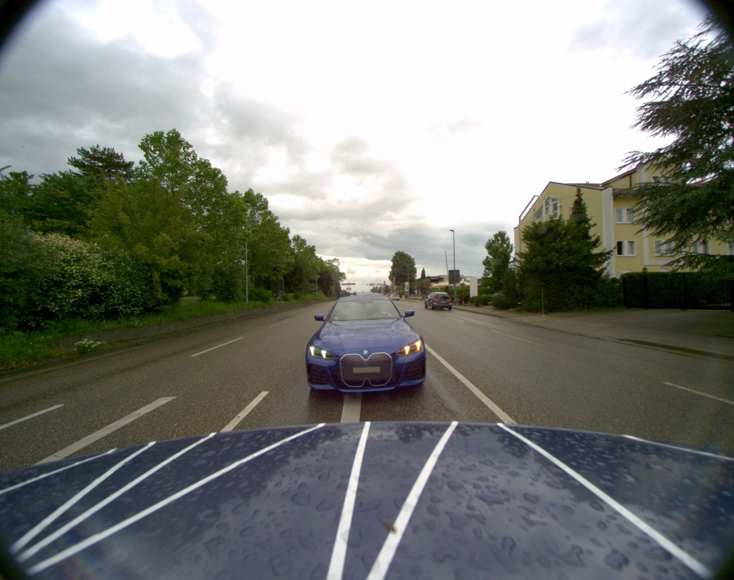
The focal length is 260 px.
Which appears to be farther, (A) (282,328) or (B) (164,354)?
(A) (282,328)

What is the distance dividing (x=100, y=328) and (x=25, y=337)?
61.9 inches

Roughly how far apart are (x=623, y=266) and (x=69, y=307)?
37.9 meters

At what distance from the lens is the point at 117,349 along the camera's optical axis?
8716mm

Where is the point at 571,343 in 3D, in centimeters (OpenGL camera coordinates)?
(639, -158, -811)

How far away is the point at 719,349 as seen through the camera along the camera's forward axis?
6810 mm

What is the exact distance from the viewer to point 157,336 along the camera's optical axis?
10.7 m

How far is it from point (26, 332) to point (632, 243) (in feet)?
133

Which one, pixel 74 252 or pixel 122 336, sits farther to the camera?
pixel 122 336

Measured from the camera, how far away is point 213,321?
14692 mm

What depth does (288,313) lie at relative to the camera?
936 inches

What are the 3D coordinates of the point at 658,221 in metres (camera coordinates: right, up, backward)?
(9.88, 2.42, -8.79)

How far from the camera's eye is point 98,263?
30.8 ft

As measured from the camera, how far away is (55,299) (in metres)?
7.68

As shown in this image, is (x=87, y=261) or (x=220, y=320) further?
(x=220, y=320)

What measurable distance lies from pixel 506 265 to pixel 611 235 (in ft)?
60.0

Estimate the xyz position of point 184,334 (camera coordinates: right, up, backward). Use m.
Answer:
(-8.41, -1.92, -11.78)

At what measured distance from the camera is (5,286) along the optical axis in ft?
21.1

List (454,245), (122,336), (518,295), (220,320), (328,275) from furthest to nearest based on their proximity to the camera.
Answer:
(328,275) > (454,245) > (518,295) > (220,320) > (122,336)

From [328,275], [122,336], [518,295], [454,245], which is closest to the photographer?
[122,336]

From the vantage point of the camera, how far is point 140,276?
10.3 metres

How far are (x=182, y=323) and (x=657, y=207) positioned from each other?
1897 centimetres

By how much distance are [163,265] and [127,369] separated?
522 centimetres
